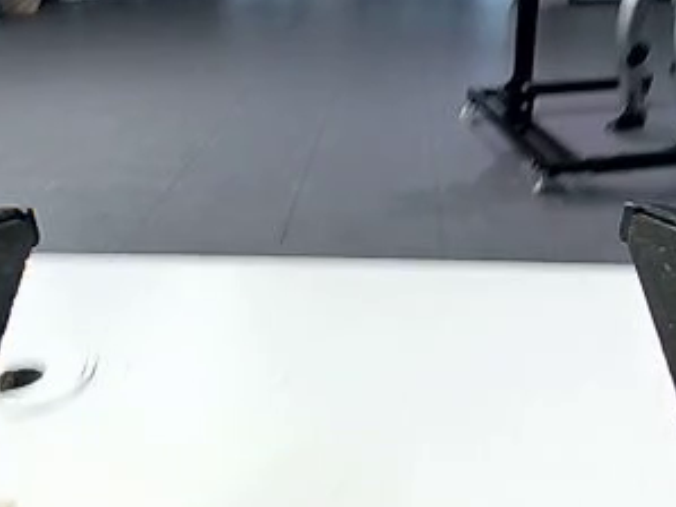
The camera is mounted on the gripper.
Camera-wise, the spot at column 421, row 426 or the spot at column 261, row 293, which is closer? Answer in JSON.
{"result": "spot at column 421, row 426"}
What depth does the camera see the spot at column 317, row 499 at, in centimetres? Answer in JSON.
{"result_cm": 32.4}
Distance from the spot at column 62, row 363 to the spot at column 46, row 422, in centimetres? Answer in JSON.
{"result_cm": 4.9}
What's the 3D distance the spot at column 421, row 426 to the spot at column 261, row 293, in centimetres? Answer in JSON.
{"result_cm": 15.9}
